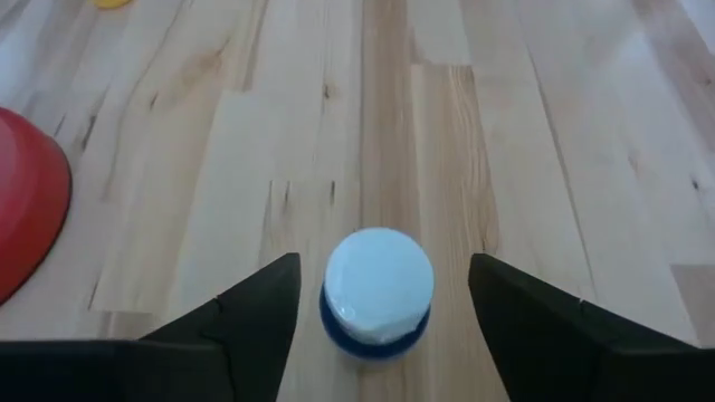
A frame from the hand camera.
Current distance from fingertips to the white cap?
1 inch

